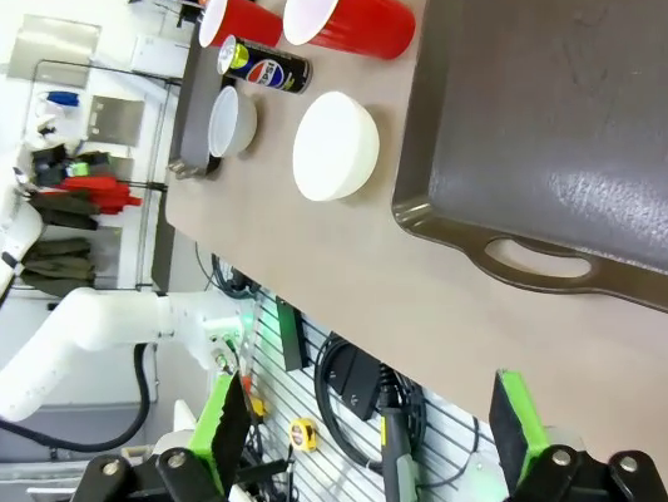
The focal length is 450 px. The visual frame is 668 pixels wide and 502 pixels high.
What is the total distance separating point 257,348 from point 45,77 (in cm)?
390.6

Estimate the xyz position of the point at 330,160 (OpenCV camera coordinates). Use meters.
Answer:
(-0.004, -0.090, 0.444)

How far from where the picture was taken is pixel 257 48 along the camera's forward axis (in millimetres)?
519

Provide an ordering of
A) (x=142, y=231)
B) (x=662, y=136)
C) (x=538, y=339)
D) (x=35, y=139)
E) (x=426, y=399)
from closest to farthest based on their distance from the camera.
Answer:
(x=662, y=136) → (x=538, y=339) → (x=426, y=399) → (x=35, y=139) → (x=142, y=231)

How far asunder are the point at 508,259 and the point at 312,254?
0.894 ft

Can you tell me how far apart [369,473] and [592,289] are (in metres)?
0.55

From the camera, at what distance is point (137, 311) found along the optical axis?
2.932 ft

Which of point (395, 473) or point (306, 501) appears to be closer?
point (395, 473)

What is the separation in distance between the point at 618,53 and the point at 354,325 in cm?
36.0

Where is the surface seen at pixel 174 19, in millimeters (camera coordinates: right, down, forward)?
(-1545, -2197, 3793)

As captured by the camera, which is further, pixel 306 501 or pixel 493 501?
pixel 306 501

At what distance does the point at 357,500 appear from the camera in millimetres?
692

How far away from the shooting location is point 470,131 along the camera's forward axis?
36.1 centimetres

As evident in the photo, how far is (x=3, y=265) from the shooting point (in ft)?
2.82

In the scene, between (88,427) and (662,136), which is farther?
(88,427)

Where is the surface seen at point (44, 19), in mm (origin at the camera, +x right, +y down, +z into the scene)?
(-2675, -2095, 3186)

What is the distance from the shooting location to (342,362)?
71.1cm

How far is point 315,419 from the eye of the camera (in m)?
0.79

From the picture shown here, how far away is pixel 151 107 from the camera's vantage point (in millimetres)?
3979

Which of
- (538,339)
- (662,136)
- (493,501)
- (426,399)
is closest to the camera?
(662,136)

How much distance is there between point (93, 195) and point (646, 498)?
173.81 inches

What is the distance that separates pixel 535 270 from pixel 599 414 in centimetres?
11.4

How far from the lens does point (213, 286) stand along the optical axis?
3.634 ft
